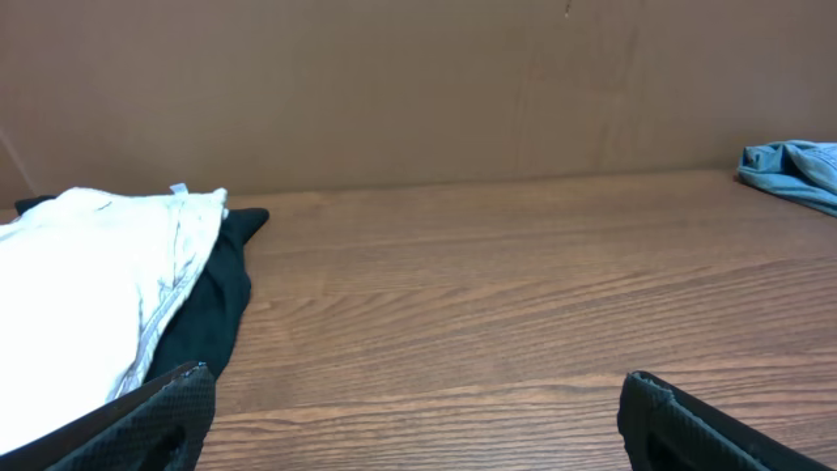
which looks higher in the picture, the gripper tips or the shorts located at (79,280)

In the picture, the shorts located at (79,280) appears higher than the gripper tips.

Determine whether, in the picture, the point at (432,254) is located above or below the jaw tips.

The point at (432,254) appears above the jaw tips in the picture.

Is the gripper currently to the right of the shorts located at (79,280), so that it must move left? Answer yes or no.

yes

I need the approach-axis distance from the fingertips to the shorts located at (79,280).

The shorts located at (79,280): 20.5 centimetres.

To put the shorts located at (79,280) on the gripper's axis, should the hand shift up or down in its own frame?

You'd move down.

